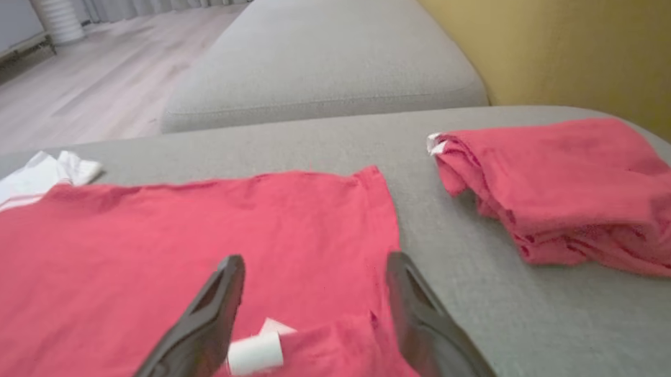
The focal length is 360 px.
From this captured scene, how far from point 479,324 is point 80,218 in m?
0.298

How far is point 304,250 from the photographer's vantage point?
23.0 cm

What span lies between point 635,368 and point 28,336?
0.332 metres

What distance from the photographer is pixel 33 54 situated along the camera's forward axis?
2636 mm

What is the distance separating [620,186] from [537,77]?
369mm

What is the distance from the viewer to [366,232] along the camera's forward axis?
0.241 metres

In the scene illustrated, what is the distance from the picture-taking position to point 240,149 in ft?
1.180

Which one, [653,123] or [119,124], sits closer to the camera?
[653,123]

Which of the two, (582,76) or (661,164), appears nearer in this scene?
(661,164)

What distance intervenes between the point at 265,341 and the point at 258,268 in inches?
2.57

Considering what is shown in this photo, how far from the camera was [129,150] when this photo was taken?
0.380 meters

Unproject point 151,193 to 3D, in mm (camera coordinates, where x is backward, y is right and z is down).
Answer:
(-281, -150, 4)

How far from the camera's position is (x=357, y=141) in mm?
361

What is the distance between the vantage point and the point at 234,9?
3.123 m

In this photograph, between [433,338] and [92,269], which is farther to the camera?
[92,269]

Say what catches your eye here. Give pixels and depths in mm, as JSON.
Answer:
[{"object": "garment", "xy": [173, 251], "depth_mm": 234}]

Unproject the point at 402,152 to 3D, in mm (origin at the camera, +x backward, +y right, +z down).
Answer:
(-334, 60, -32)

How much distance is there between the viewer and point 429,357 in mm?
73
